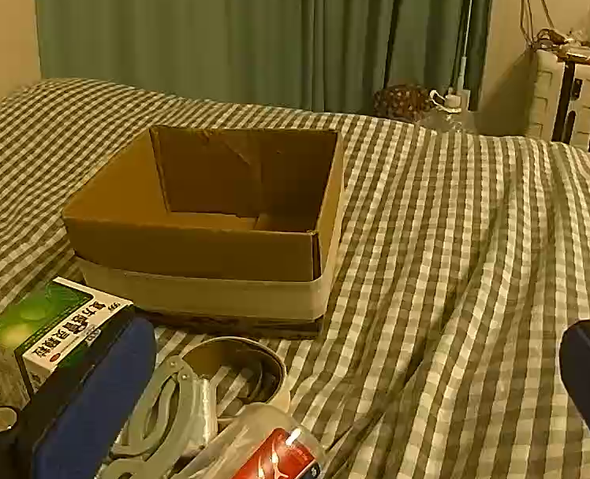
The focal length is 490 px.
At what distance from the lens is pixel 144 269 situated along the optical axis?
37.1cm

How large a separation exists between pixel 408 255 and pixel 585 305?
0.176 meters

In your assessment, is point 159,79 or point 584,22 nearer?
point 159,79

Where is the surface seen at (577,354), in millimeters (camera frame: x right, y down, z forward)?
(58, 26, 88)

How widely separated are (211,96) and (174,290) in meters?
1.366

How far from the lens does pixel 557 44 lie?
1.590 meters

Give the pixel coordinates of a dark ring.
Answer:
[234,362]

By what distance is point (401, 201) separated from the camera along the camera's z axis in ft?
1.729

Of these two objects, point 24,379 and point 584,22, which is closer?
point 24,379

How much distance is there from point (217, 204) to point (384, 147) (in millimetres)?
238

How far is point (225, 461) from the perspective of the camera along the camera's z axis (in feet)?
0.780

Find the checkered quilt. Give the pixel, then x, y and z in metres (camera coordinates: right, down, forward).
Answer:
(558, 265), at (0.218, 0.026, 0.363)

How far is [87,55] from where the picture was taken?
3.606 feet

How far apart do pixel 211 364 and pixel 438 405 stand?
173mm

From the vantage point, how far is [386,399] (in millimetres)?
315

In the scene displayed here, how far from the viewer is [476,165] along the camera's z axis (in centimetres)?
56.1

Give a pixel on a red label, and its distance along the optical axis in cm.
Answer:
(249,476), 23.0 cm

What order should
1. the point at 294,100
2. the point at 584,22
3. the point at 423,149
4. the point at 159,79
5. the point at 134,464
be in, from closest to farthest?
the point at 134,464 < the point at 423,149 < the point at 159,79 < the point at 584,22 < the point at 294,100

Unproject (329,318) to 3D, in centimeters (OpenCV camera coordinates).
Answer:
(2.8, 6.7, 40.7)

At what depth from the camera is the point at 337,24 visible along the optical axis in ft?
7.209
